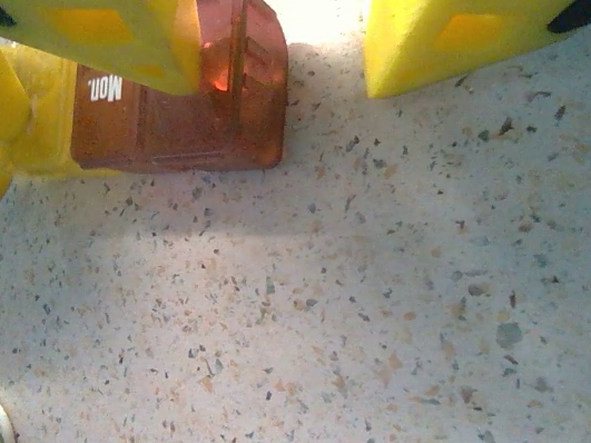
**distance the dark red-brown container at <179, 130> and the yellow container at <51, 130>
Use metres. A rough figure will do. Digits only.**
0.05

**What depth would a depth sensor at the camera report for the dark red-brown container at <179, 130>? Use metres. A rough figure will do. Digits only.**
0.10

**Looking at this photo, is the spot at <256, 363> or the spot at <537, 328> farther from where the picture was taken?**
spot at <256, 363>

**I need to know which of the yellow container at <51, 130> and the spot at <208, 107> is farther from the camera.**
yellow container at <51, 130>

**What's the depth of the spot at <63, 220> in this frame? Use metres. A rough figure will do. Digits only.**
0.16

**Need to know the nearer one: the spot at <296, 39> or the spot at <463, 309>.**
spot at <463, 309>

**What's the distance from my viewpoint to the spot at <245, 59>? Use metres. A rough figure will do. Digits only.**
0.09

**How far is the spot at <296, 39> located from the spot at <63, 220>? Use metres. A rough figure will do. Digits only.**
0.11

